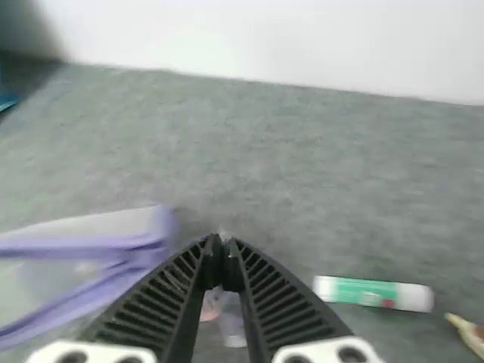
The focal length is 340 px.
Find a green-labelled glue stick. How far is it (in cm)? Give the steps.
Position in the image: (373, 293)
Edges: (371, 306), (374, 280)
Size in the image = sqrt((374 - 371)^2 + (306 - 280)^2) = 26 px
Physical size ≈ 1.9 cm
Distance = focal length * physical size / size in the image = 340 * 1.9 / 26 = 24.8 cm
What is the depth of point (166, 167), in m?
0.379
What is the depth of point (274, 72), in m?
0.431
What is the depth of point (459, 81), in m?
0.371
